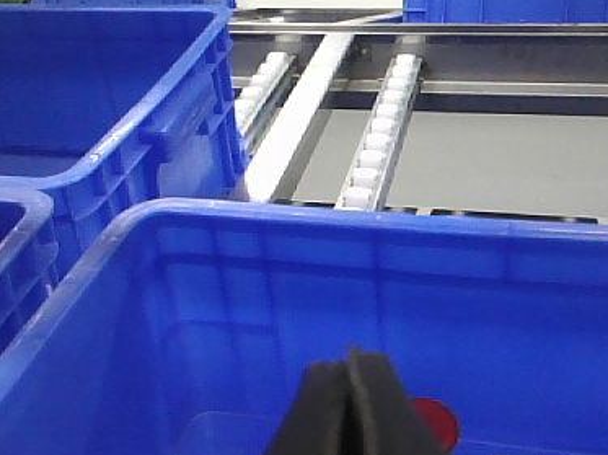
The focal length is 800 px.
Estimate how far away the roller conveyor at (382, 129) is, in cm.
85.9
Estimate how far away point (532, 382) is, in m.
0.443
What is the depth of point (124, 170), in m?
0.526
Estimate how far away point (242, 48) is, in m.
1.034
